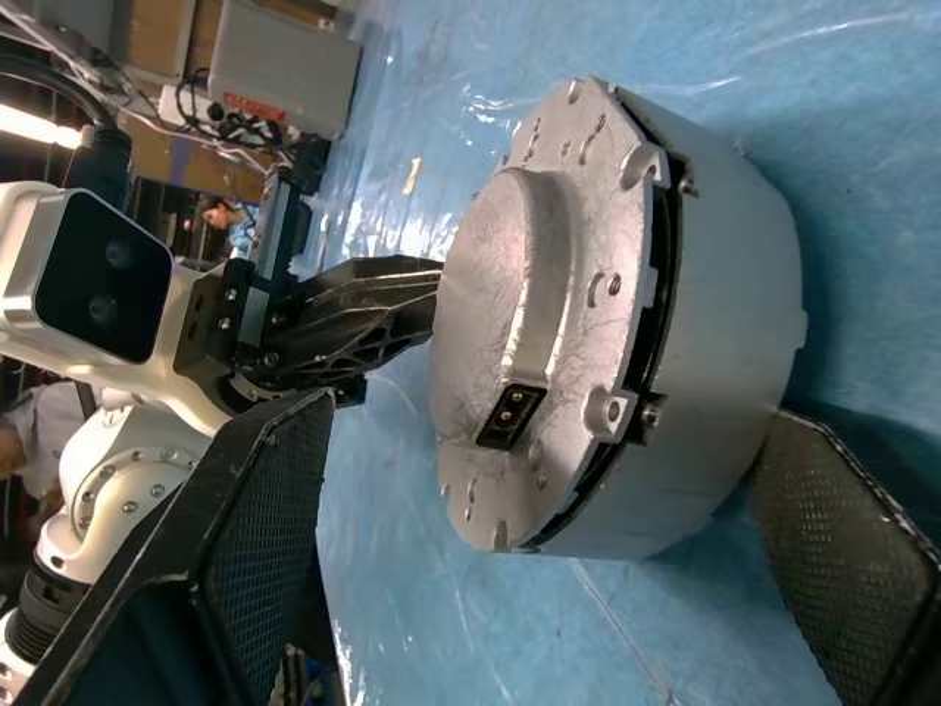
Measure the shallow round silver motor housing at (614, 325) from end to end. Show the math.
True size ≈ 7.3 cm
Edges: (526, 551), (693, 125)
Size in pixels = √((693 − 526)² + (551 − 125)²) = 458 px
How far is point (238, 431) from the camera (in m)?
0.078
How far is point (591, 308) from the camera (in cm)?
8.3
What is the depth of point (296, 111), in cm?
66.9
